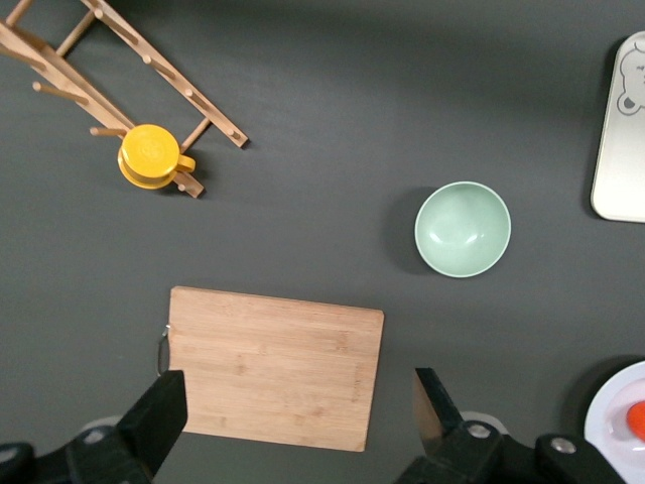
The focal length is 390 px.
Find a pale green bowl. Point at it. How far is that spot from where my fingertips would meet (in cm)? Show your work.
Where the fingertips would meet: at (301, 393), depth ≈ 16.4 cm
Pale green bowl: at (462, 227), depth ≈ 58.4 cm
Ahead = object depth − fingertip depth = 58.4 − 16.4 = 42.0 cm
Right of the fingertips ≈ 21.5 cm
Down from the fingertips ≈ -9.0 cm
Straight-line distance = √(ahead² + right² + down²) = √(42.0² + 21.5² + (-9.0)²) = 48.0 cm
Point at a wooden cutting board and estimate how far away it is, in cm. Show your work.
Location: (280, 370)
Edges: (170, 357), (373, 382)
Apparent span = √((373 − 170)² + (382 − 357)²) = 205 px
Physical span ≈ 32.4 cm
Distance from the camera = focal length × physical span ÷ apparent span = 390 × 32.4 ÷ 205 = 61.6 cm
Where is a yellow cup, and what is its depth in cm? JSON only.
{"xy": [151, 160], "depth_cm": 48.1}
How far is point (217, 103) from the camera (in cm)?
57.4
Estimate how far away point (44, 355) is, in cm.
62.9
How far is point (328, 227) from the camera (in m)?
0.599
